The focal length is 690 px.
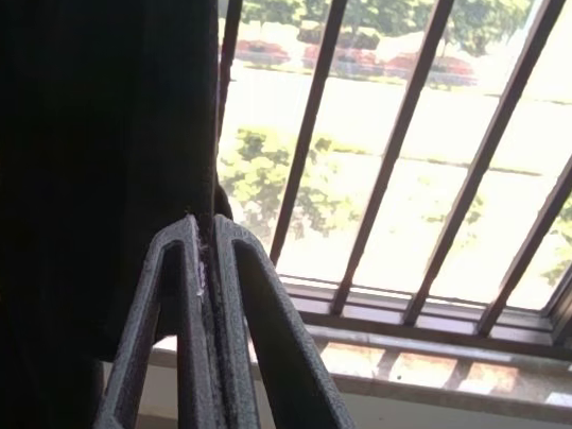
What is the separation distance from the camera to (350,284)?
1.164m

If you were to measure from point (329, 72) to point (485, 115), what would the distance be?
0.747 ft

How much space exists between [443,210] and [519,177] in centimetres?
11.3

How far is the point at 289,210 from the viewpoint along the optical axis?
3.548ft

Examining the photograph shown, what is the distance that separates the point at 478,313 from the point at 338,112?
18.42 inches

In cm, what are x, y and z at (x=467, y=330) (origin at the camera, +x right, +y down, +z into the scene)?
(29.6, 19.8, 123.1)

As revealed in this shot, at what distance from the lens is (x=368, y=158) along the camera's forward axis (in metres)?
1.071

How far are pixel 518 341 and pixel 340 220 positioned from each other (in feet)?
1.228

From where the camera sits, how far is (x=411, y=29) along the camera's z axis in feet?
3.111

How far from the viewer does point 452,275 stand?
1232mm

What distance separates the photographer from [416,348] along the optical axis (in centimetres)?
124.0

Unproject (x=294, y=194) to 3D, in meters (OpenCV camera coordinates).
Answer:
(0.007, -0.029, 1.067)

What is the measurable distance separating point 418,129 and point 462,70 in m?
0.097

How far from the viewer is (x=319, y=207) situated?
112.7 centimetres

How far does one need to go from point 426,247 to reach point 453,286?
110 millimetres

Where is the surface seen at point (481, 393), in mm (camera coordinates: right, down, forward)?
(313, 296, 1200)

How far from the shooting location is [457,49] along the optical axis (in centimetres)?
96.8

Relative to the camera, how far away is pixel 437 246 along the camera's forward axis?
1.135 m
